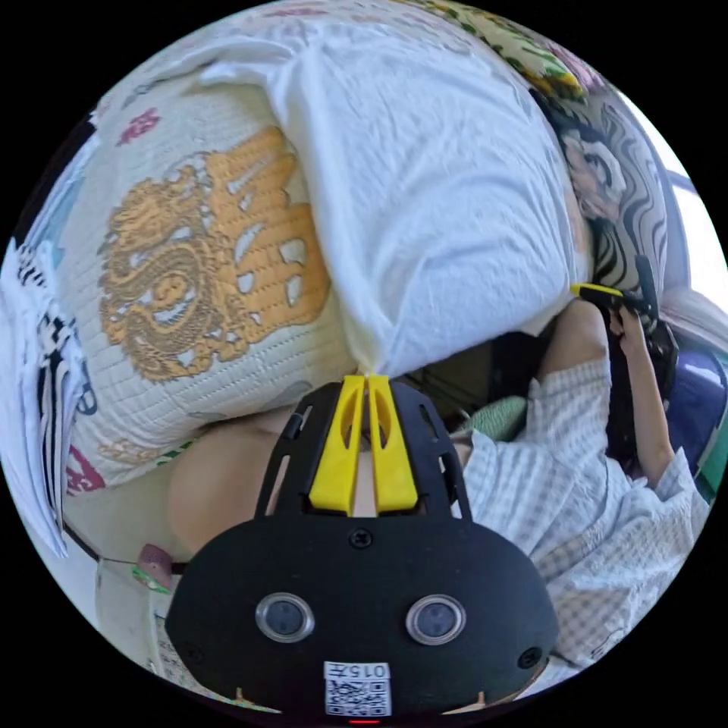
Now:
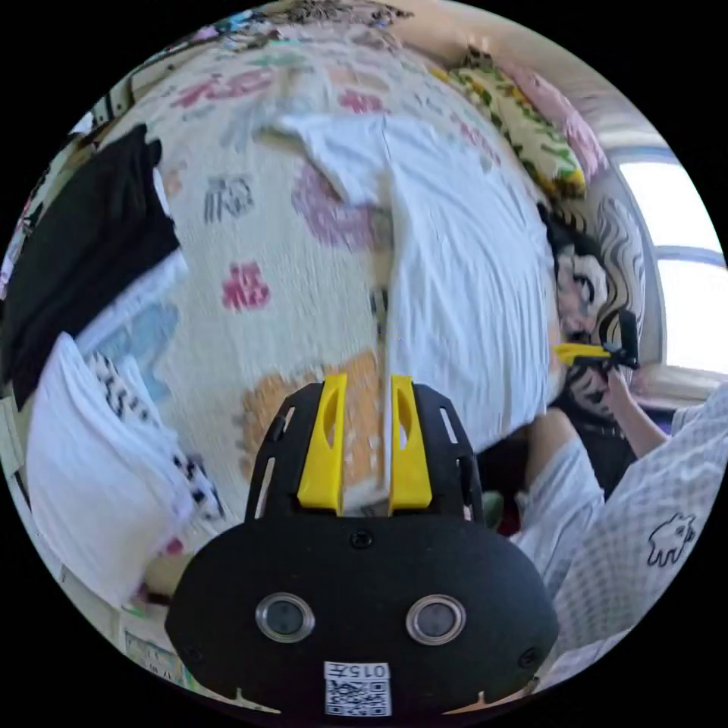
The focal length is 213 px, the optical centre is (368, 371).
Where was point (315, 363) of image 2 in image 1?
[194, 156]
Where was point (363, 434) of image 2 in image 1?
[264, 235]
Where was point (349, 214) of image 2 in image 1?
out of view
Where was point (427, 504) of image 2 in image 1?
on the gripper
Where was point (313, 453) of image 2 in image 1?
moved
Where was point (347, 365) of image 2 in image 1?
[237, 147]
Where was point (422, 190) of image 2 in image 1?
out of view
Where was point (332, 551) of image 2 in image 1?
on the gripper
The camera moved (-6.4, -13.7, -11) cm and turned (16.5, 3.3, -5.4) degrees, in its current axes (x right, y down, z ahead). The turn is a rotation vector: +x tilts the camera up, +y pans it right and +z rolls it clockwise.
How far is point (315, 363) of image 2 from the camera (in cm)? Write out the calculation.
In image 1: (194, 156)
Lens distortion: too large to triangulate
Depth by eye: about 21.5 cm
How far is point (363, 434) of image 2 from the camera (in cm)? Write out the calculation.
In image 1: (264, 235)
Lens distortion: too large to triangulate
Depth by eye: about 24.5 cm
